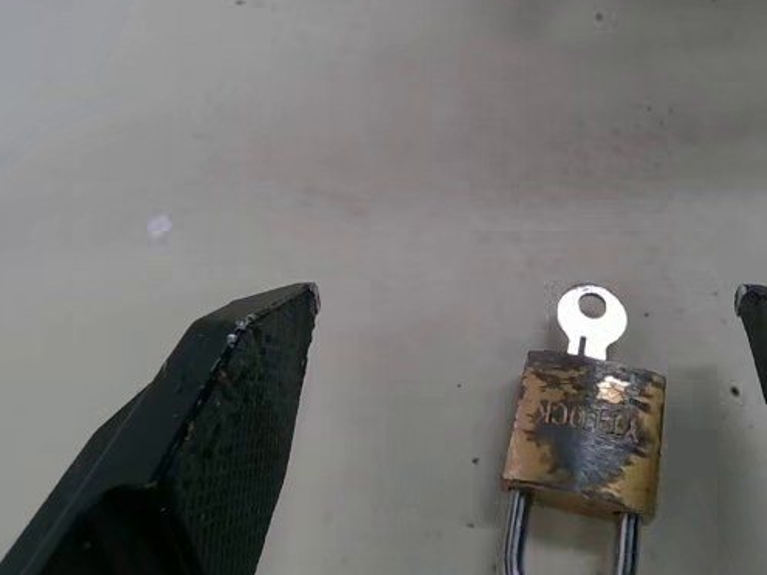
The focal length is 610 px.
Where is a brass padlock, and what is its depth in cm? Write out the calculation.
Position in the image: (584, 445)
Opposite edges: (509, 451), (657, 464)
Span in pixels = sqrt((657 - 509)**2 + (464 - 451)**2) = 149 px
Actual span ~ 2.3 cm
Depth = focal length * actual span / span in pixels = 610 * 2.3 / 149 = 9.4 cm
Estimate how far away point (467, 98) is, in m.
0.149
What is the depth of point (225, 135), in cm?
15.0
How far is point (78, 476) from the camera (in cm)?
5.8
